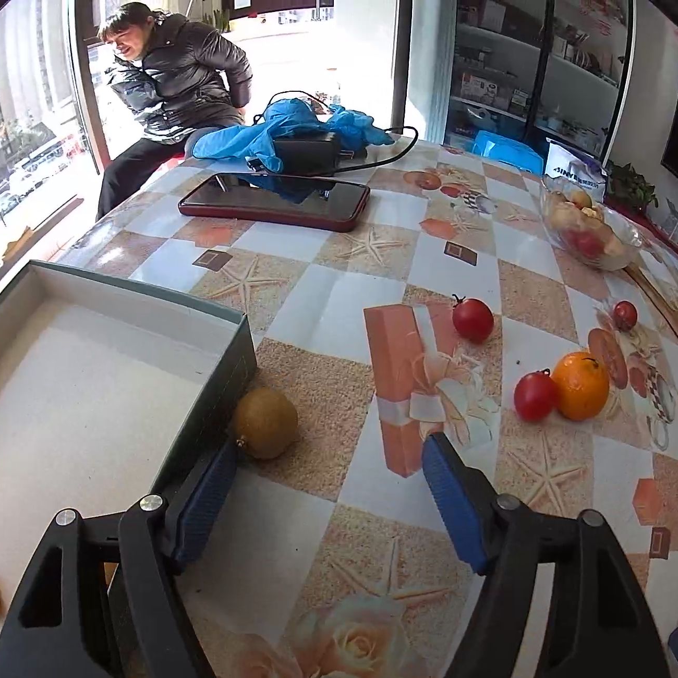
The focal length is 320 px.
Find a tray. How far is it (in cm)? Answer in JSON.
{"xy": [89, 389], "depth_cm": 13.5}
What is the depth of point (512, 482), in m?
0.117
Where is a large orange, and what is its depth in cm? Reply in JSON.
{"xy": [581, 379], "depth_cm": 11.9}
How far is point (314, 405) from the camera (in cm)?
14.0
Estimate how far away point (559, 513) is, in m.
0.105
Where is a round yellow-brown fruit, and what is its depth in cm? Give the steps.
Position in the image: (265, 422)
Edges: (242, 399), (287, 447)
Span in pixels = √((287 - 242)² + (447 - 399)²) = 66 px
Actual span ≈ 2.5 cm
Depth = focal length · actual span / span in pixels = 320 · 2.5 / 66 = 12.1 cm
